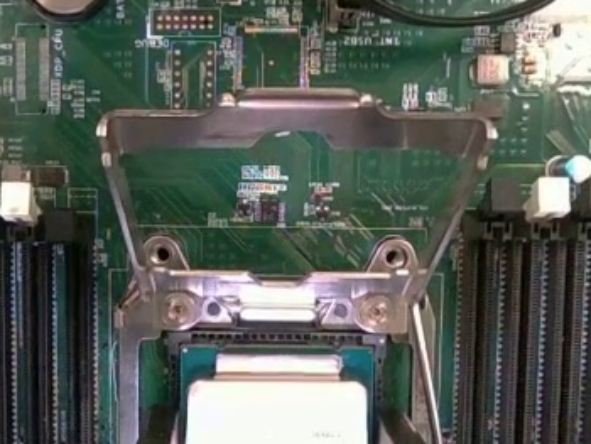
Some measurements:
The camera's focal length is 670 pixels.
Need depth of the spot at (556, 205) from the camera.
The spot at (556, 205) is at a depth of 5.8 inches.
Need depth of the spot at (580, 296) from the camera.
The spot at (580, 296) is at a depth of 6.5 inches.
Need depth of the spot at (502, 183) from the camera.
The spot at (502, 183) is at a depth of 5.8 inches.
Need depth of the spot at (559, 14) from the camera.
The spot at (559, 14) is at a depth of 6.5 inches.
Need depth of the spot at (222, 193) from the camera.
The spot at (222, 193) is at a depth of 6.3 inches.
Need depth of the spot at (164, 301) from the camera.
The spot at (164, 301) is at a depth of 6.0 inches.
